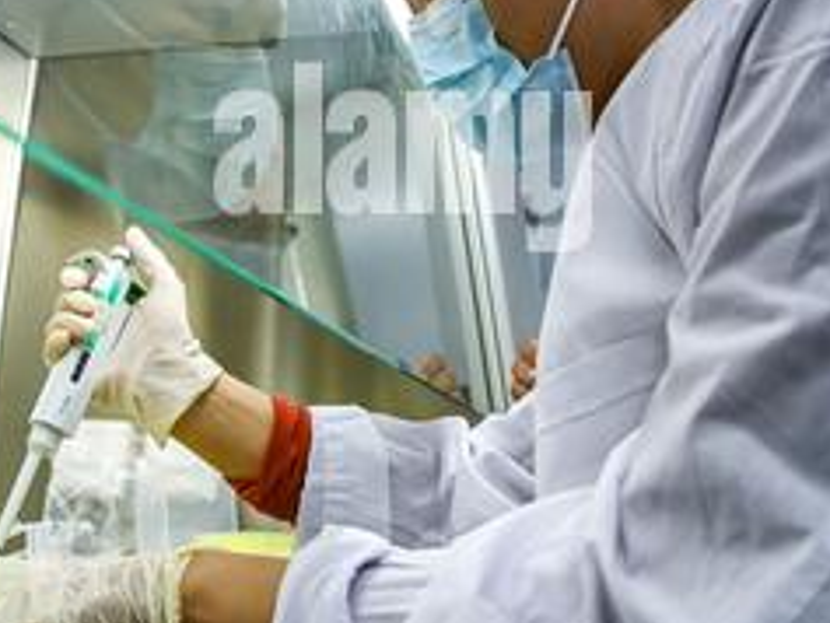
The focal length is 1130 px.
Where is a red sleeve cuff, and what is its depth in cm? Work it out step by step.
Position in the image: (281, 463)
Edge pixels: (267, 512), (295, 404)
Apparent size = √((295 - 267)² + (512 - 404)²) = 112 px
Physical size ≈ 8.4 cm
Depth = focal length × physical size / apparent size = 1130 × 8.4 / 112 = 84.8 cm
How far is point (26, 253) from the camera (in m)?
1.038
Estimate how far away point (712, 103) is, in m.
0.520
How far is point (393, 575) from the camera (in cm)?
49.2
